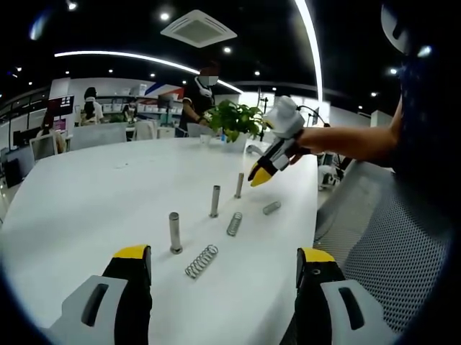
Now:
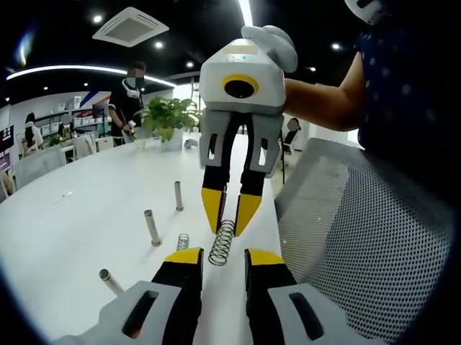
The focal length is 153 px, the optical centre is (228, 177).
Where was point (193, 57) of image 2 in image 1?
[260, 66]
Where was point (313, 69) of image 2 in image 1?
[374, 94]
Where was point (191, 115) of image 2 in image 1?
[257, 123]
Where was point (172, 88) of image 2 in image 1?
[238, 94]
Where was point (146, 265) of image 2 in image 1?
[199, 228]
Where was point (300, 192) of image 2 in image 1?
[339, 205]
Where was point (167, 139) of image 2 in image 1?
[232, 141]
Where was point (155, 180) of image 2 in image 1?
[218, 172]
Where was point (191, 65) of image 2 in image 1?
[259, 73]
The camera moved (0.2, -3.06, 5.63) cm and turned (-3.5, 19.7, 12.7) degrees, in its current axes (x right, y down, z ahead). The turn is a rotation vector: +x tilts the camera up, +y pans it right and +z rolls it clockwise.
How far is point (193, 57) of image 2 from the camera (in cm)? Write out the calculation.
Match in image 1: (260, 66)
Lens distortion: too large to triangulate
Depth by eye ≈ 290.3 cm
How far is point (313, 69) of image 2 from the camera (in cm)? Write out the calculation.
Match in image 1: (374, 94)
Lens distortion: too large to triangulate
Depth by eye ≈ 288.3 cm
